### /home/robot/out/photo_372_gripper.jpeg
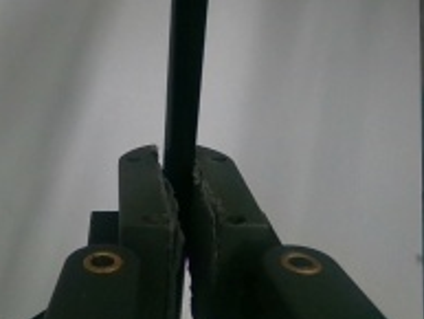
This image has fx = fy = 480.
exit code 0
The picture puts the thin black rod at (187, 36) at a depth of 7.8 cm.
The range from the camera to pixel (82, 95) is 19.6 cm.
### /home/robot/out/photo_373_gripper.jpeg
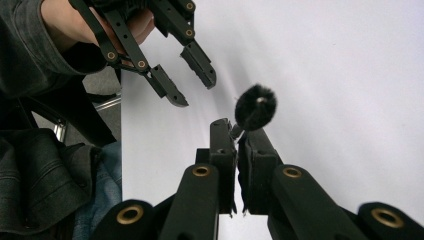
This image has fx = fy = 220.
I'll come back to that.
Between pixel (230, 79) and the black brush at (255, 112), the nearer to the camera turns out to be the black brush at (255, 112).
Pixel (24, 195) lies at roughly 27.4 cm from the camera.
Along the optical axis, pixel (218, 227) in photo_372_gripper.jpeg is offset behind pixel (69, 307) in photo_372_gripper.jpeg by 2.1 cm.
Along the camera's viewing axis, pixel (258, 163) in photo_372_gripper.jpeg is 20.1 cm out.
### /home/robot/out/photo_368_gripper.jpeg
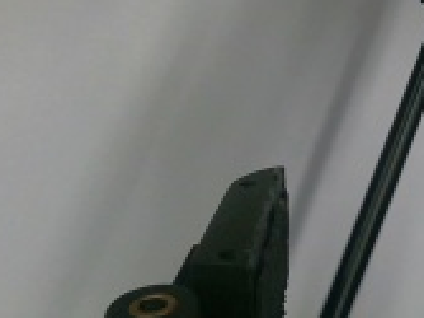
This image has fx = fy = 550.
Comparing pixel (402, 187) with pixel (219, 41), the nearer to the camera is pixel (402, 187).
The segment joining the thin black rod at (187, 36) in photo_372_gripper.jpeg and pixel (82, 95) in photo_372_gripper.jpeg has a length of 12.9 cm.
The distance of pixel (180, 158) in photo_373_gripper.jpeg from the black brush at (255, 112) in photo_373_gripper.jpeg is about 19.6 cm.
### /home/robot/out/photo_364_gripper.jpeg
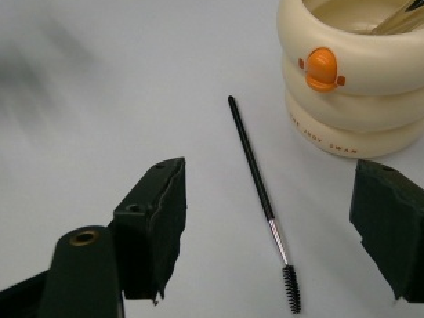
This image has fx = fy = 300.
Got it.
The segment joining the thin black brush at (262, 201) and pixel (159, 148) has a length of 10.3 cm.
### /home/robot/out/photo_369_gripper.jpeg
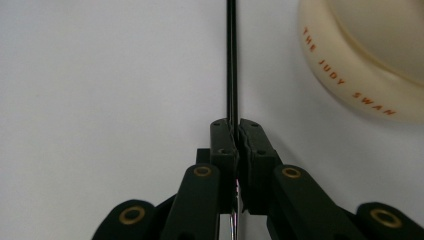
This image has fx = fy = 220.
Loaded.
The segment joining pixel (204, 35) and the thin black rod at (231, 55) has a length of 2.2 cm.
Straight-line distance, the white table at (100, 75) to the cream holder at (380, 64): 13.8 cm.
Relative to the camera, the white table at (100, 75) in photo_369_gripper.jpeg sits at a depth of 13.0 cm.
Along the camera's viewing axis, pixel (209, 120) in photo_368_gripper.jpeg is 22.8 cm out.
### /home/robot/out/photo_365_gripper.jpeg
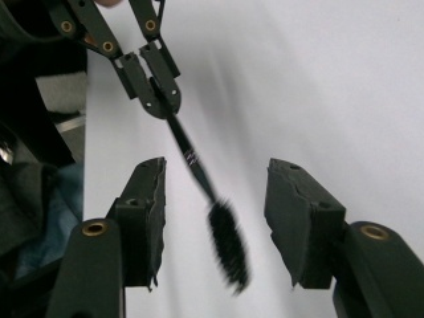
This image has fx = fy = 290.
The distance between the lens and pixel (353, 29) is 27.3 cm.
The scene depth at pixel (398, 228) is 17.6 cm.
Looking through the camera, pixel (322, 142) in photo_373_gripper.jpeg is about 21.8 cm away.
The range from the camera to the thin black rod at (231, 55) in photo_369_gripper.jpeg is 12.2 cm.
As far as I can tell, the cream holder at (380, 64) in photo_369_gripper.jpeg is 7.7 cm from the camera.
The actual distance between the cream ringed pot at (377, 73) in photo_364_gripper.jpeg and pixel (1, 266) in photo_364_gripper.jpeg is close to 29.8 cm.
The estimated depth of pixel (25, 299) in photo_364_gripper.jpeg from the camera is 6.5 cm.
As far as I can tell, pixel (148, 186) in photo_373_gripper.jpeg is 24.9 cm from the camera.
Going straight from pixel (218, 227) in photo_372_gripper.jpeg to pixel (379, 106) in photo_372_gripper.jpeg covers 16.2 cm.
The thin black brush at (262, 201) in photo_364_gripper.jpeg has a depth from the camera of 20.3 cm.
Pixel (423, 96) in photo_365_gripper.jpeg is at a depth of 21.9 cm.
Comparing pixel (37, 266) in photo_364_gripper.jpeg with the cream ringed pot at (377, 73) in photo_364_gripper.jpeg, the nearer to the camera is the cream ringed pot at (377, 73) in photo_364_gripper.jpeg.
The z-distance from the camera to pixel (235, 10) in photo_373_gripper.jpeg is 37.7 cm.
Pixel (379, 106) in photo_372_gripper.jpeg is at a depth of 22.4 cm.
